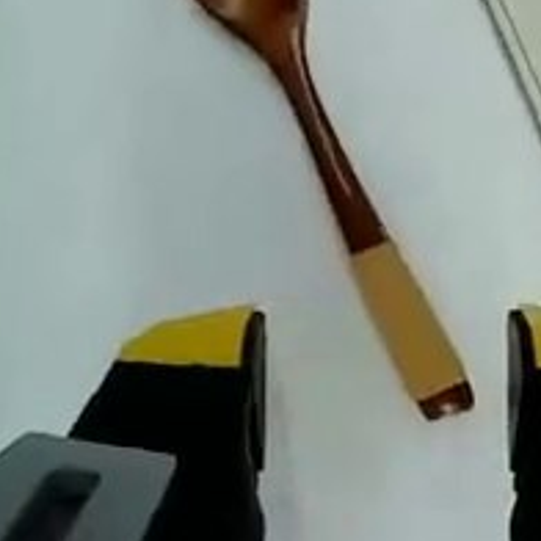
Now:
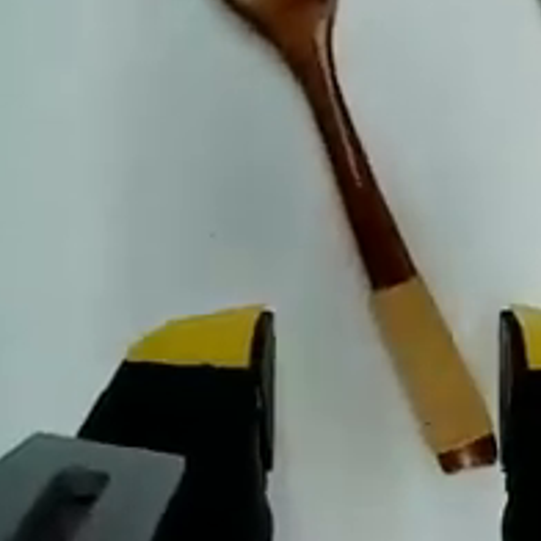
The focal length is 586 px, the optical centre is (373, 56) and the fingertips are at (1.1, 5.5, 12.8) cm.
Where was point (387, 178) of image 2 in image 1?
[359, 160]
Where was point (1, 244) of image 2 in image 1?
[20, 243]
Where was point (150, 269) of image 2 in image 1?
[155, 254]
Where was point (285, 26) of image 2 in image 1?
[266, 35]
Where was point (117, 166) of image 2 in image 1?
[123, 166]
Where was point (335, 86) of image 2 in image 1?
[309, 84]
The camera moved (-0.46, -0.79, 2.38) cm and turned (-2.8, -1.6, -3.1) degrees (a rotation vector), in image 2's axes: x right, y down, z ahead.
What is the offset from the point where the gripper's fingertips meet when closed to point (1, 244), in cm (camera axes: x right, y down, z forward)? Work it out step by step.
Match in image 1: (20, 243)
Lens distortion: too large to triangulate
Depth ≈ 13.5 cm
Right of the camera ≈ -10.5 cm
Down from the camera ≈ 5.3 cm
Offset = (right, down, depth) − fingertips = (-10.5, 5.3, 13.5) − (1.1, 5.5, 12.8) = (-11.6, -0.2, 0.7) cm
Would the fingertips close on that exact spot? no
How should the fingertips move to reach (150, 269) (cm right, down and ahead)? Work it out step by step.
Match in image 1: (155, 254)
Lens distortion: large, but it mostly cancels out here
Corrected for the turn = (155, 254) rotated by (2.8, 1.6, 3.1) degrees = (167, 210)
Parallax in y = 210 − 269 = -59 px
Pixels from centre = 210 − 56 = 154 px
Depth = (focal length × move down − pixels from centre × move ahead) / parallax = (586 × (-0.79) − 154 × 2.38) / (-59) = (-462.94 − 366.52) / (-59) = -829.46 / (-59) = 14.1 cm
Right of the camera ≈ -5.9 cm
Down from the camera ≈ 5.7 cm
Offset = (right, down, depth) − fingertips = (-5.9, 5.7, 14.1) − (1.1, 5.5, 12.8) = (-7.0, 0.2, 1.3) cm
Would the fingertips close on that exact spot? no
